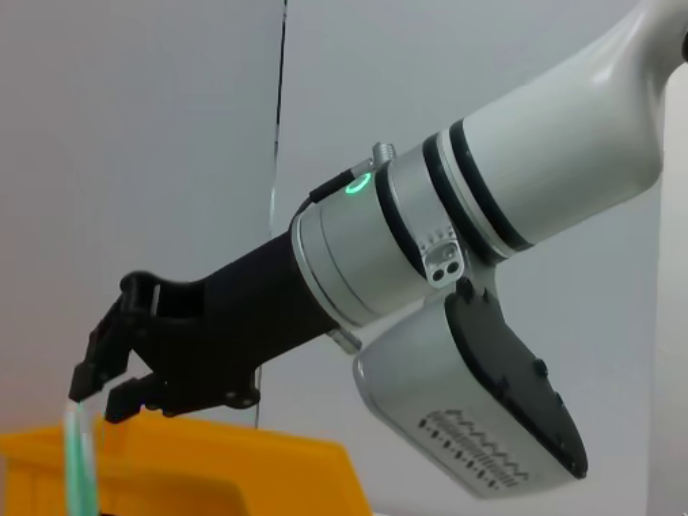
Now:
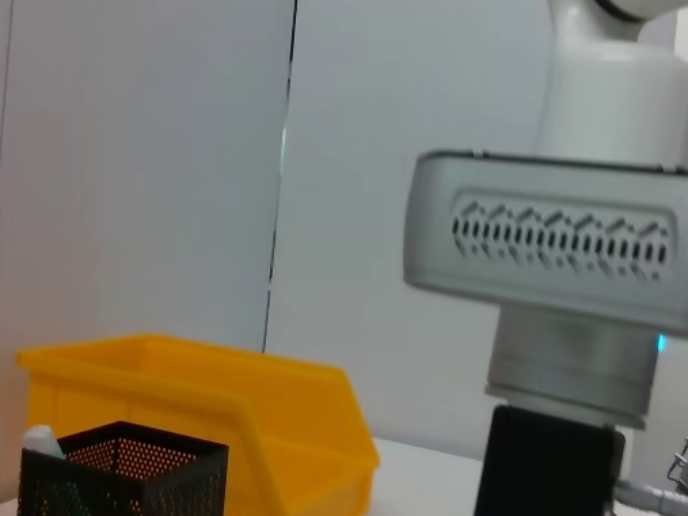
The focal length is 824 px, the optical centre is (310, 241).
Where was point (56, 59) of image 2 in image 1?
[35, 128]
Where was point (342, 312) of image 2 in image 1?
[337, 380]
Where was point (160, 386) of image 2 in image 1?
[146, 471]
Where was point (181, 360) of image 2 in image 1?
[169, 439]
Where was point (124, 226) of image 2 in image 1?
[107, 298]
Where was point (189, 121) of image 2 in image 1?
[174, 188]
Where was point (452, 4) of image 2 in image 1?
[437, 64]
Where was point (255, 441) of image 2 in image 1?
out of view
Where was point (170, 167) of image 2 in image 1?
[155, 236]
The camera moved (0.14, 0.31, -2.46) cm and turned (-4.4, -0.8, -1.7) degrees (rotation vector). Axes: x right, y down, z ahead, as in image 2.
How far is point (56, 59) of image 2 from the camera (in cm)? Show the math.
Match in image 1: (35, 128)
Lens distortion: small
Without the rotation = (35, 128) rotated by (4.4, 0.8, 1.7) degrees = (48, 55)
Shift in x = 48 - 56 = -8 px, too small to triangulate
Depth by eye: about 63.0 cm
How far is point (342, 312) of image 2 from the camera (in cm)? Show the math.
Match in image 1: (337, 380)
Lens distortion: small
Without the rotation = (337, 380) rotated by (4.4, 0.8, 1.7) degrees = (345, 317)
Shift in y = 317 - 312 = 5 px, too small to triangulate
Depth by eye: about 91.1 cm
